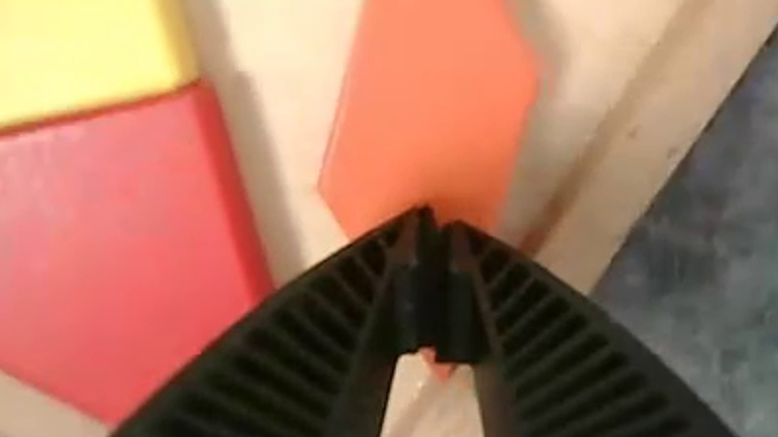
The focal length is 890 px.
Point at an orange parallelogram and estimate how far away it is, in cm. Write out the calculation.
Location: (436, 71)
Endpoints: (358, 30), (539, 77)
Apparent span = sqrt((539 - 358)^2 + (77 - 30)^2) = 187 px
Real span: about 2.6 cm
Distance from the camera = focal length * real span / apparent span = 890 * 2.6 / 187 = 12.4 cm
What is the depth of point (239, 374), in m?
0.09
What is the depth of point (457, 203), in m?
0.13
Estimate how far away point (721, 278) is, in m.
0.14
